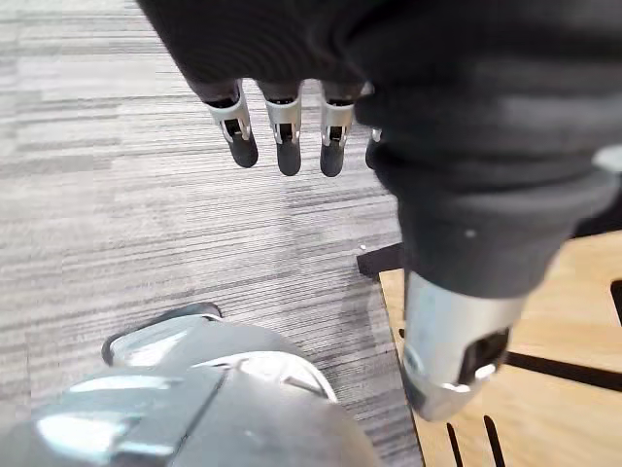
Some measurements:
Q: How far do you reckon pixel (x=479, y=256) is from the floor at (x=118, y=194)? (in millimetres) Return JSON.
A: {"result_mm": 669}
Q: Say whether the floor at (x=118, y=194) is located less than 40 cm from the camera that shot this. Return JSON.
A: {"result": false}
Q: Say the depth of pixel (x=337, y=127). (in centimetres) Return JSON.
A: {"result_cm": 15.1}
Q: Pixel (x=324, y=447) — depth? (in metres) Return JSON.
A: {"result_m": 0.129}
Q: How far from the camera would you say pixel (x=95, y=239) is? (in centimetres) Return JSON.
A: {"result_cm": 54.5}
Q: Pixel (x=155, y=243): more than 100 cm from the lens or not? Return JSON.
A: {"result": false}
